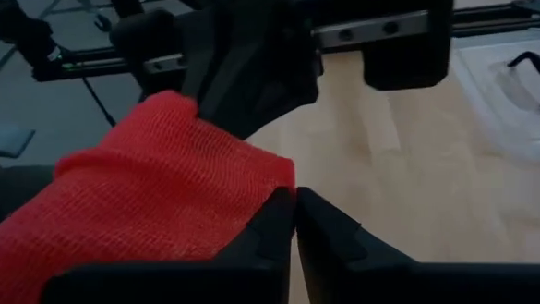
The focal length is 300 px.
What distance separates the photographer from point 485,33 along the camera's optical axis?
529 mm

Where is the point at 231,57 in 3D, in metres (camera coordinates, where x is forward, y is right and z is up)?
(0.133, -0.017, 0.042)

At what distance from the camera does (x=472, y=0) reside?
1.970ft

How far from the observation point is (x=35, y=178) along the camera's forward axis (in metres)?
0.669

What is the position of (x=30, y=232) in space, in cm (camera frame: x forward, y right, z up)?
(7.8, -6.3, -2.1)

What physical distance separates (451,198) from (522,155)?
117 mm

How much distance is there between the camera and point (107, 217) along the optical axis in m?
0.087

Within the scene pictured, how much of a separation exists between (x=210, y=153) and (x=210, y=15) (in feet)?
0.261

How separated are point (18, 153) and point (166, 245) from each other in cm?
88.2

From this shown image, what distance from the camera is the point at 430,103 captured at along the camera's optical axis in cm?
46.7

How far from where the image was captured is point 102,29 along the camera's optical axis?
2246mm

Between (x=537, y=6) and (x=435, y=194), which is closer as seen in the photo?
(x=435, y=194)

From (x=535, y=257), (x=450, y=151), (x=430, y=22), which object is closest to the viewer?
(x=430, y=22)

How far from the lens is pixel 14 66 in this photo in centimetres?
206.2

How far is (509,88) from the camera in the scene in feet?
1.493

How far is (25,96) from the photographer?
1.831 m

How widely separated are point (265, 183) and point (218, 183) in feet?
0.059

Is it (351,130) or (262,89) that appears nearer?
(262,89)

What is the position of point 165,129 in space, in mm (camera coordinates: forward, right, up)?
(104, -36, 8)

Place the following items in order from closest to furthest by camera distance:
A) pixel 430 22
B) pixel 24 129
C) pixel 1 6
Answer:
pixel 430 22 → pixel 1 6 → pixel 24 129

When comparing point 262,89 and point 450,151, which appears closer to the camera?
point 262,89

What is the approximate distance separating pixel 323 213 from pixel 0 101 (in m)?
2.473

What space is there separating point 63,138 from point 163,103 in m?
1.804
